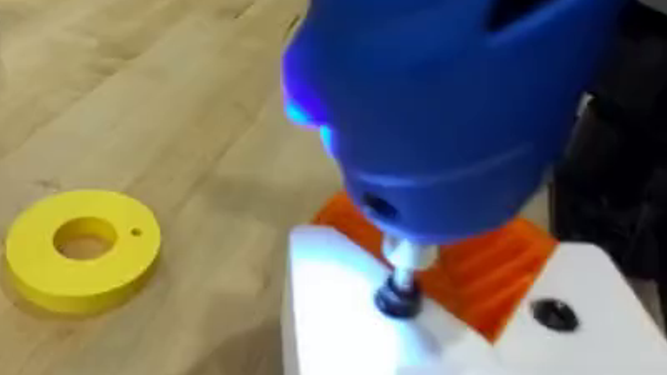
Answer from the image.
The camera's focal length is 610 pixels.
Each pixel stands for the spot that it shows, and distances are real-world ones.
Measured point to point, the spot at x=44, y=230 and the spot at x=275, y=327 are 149mm apart.
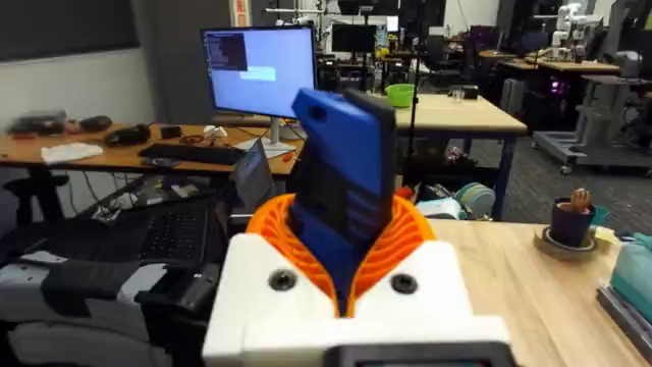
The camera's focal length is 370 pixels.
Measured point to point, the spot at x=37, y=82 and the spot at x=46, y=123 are 489mm apart.
